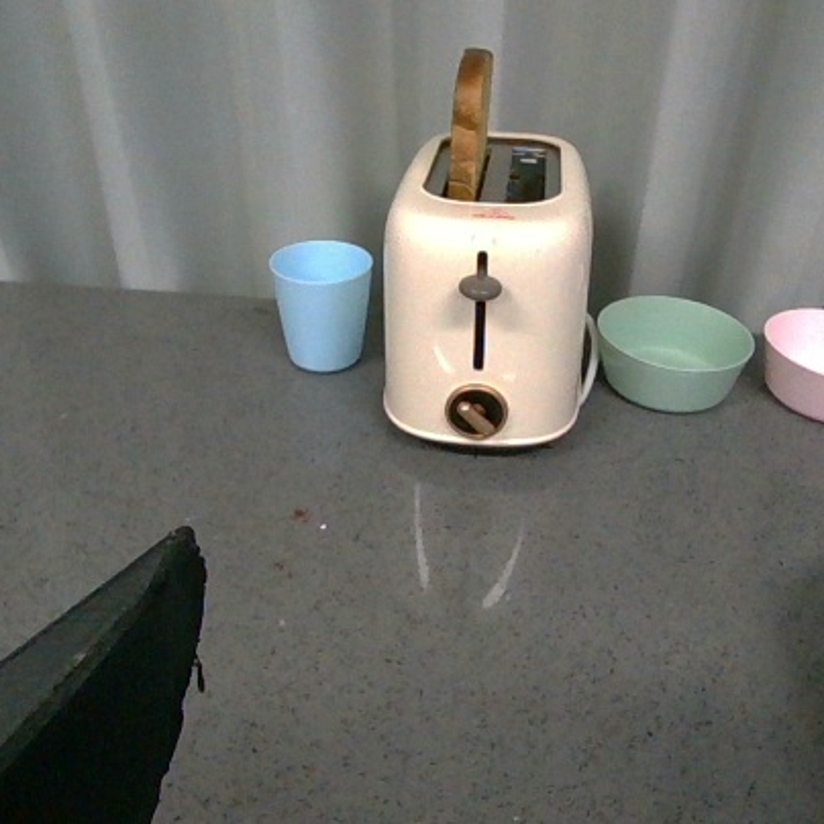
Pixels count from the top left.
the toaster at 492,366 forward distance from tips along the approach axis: 14.4 inches
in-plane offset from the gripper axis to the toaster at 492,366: right: 0.4 inches and down: 6.7 inches
